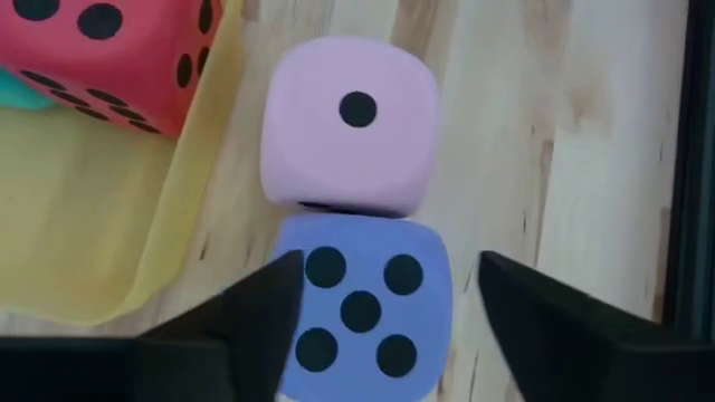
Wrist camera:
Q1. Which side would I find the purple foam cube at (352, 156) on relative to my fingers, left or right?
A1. left

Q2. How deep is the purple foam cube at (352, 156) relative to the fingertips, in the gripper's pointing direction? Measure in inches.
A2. 2.3

